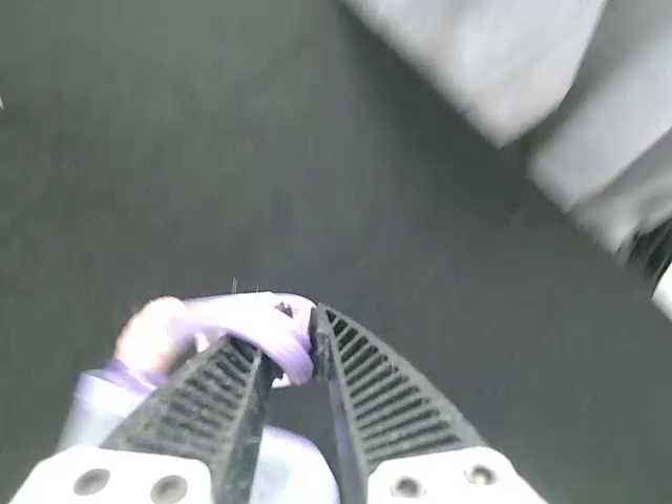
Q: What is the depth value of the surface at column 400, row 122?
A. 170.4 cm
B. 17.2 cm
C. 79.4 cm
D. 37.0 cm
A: D. 37.0 cm
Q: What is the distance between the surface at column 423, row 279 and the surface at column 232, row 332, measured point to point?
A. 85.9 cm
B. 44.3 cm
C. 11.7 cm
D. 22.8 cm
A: D. 22.8 cm
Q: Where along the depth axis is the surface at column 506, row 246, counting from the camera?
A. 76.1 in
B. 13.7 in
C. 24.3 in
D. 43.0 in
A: B. 13.7 in
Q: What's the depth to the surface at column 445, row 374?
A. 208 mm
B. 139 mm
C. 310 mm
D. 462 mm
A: C. 310 mm
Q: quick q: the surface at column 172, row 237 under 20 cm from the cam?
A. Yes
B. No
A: B. No
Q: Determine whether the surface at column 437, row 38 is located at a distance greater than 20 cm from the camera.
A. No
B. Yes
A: B. Yes
